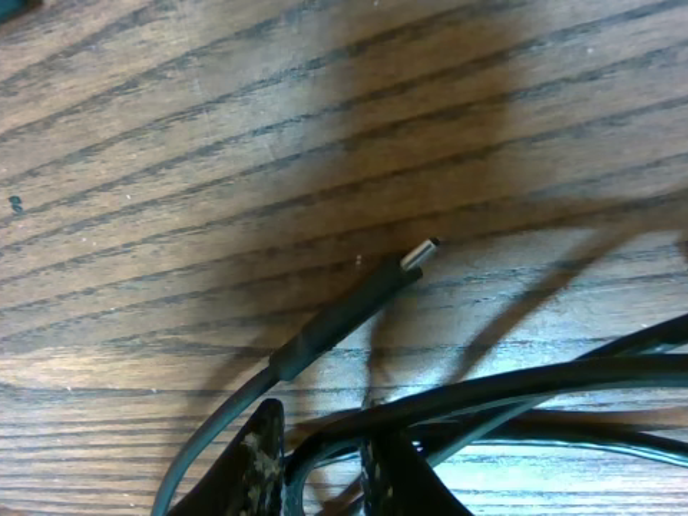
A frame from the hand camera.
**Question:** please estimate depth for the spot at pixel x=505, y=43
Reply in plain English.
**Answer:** It's about 72 millimeters away.

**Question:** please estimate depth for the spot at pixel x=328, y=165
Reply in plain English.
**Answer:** It's about 83 millimeters away.

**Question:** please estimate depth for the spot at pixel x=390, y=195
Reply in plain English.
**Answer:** It's about 84 millimeters away.

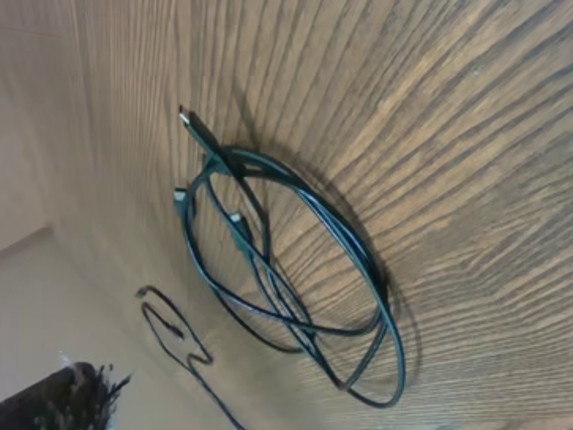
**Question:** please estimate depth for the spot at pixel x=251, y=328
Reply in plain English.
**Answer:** It's about 507 millimeters away.

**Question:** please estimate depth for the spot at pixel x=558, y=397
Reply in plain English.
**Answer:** It's about 220 millimeters away.

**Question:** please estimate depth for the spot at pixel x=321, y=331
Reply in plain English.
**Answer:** It's about 375 millimeters away.

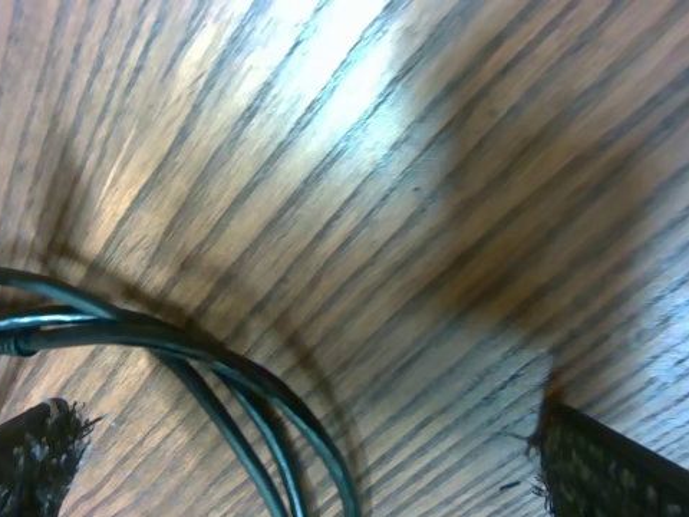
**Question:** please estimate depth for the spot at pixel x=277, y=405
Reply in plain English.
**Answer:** It's about 108 millimeters away.

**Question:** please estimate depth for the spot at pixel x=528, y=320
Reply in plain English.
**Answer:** It's about 91 millimeters away.

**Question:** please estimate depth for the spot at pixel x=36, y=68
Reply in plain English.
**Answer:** It's about 94 millimeters away.

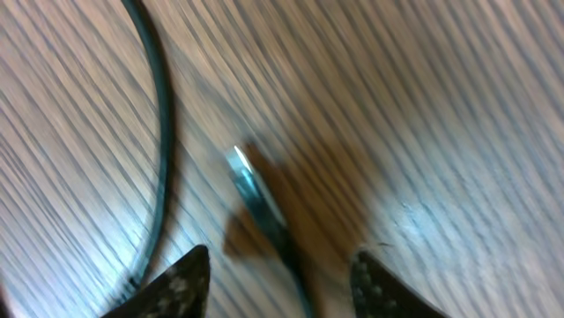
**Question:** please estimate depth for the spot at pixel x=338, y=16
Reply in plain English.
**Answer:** It's about 89 millimeters away.

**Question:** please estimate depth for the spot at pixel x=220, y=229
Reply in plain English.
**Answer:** It's about 104 millimeters away.

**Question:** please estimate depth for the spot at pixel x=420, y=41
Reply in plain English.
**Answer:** It's about 88 millimeters away.

